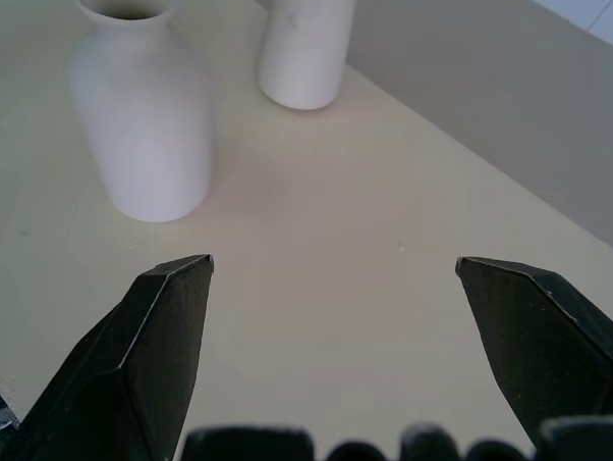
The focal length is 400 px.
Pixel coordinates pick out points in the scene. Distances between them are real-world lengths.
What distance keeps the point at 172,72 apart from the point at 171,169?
63 millimetres

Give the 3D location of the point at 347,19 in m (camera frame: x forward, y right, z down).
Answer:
(0.325, 0.034, -0.172)

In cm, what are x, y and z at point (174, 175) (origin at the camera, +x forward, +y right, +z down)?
(25.3, -8.4, -3.5)

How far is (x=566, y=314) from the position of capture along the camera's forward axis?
0.067m

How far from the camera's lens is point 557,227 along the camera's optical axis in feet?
1.266

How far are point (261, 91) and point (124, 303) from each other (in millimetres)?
357

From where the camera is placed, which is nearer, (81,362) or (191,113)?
(81,362)

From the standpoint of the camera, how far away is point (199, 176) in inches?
10.74

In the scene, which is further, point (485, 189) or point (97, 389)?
point (485, 189)

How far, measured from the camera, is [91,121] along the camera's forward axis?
0.733ft

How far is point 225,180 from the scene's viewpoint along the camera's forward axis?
32.4 centimetres

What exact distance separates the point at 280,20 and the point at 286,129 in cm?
9.2

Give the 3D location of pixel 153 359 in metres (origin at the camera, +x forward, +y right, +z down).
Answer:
(0.066, -0.025, 0.021)

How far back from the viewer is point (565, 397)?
6.7 cm

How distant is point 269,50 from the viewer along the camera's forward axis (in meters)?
0.337

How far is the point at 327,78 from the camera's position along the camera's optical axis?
356mm

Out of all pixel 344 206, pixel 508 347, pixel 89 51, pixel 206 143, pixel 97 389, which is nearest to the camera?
pixel 97 389

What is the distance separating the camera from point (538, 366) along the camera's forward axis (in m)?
0.073

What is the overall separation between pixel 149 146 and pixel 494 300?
200mm

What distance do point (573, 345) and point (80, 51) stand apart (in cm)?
23.7

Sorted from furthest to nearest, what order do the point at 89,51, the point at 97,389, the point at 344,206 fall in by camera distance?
the point at 344,206 > the point at 89,51 > the point at 97,389

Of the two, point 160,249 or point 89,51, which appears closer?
point 89,51

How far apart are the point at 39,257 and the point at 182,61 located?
0.159 metres
